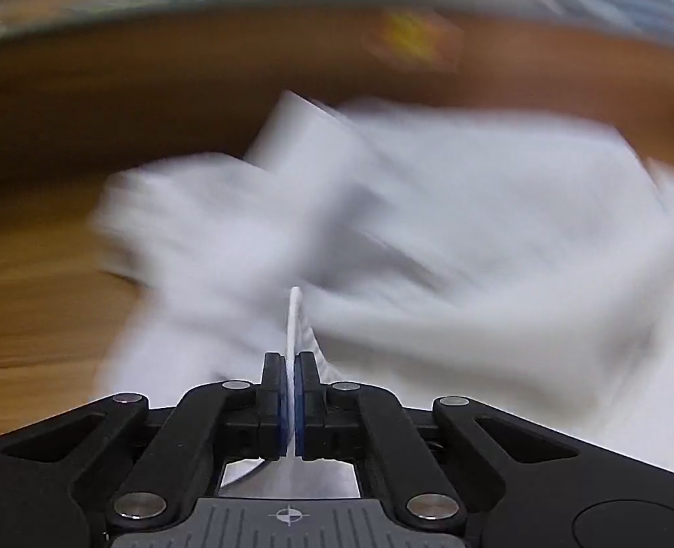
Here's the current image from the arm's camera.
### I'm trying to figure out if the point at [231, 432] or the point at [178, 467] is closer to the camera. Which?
The point at [178, 467].

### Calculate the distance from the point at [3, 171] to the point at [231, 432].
Around 15.7 inches.

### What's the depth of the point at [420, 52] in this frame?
Around 16.1 inches.

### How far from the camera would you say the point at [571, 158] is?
Around 14.6 inches.

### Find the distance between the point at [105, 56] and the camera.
Around 13.0 inches.

